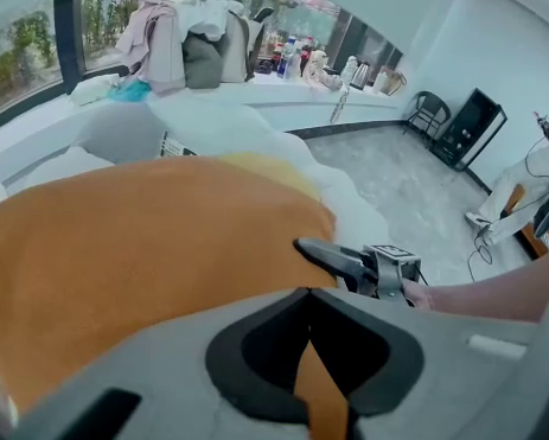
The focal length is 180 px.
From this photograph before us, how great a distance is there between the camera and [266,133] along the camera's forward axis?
2.054ft

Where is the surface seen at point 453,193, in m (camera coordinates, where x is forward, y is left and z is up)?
(1.301, -1.859, 0.235)

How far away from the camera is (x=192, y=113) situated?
0.515 meters

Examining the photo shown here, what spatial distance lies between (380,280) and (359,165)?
3.942 feet

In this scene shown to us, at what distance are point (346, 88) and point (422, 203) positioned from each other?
3.427 ft

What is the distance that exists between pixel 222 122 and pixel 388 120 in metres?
2.062

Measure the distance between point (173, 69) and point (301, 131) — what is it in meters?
0.812

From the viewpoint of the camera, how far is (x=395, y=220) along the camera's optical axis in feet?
3.095

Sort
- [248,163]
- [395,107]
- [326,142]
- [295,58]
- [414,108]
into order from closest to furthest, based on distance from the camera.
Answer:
[248,163] < [295,58] < [326,142] < [395,107] < [414,108]

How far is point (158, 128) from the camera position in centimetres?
41.7

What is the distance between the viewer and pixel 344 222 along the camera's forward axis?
18.50 inches

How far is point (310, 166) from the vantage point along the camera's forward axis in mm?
636

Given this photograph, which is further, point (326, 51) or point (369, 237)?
point (326, 51)

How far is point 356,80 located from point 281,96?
2.639 ft

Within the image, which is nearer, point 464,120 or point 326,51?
point 326,51

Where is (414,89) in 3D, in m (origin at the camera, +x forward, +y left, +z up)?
(1.448, -1.686, 1.620)

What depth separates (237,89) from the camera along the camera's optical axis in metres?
0.617

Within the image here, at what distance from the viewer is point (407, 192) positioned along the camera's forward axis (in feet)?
3.653

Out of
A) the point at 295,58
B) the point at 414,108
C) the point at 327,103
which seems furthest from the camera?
the point at 414,108

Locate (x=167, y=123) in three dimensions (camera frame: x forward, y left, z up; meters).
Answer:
(0.476, 0.336, 0.281)

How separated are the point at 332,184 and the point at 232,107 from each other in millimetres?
476

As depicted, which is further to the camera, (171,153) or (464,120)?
(464,120)

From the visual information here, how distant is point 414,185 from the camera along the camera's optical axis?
1196 mm
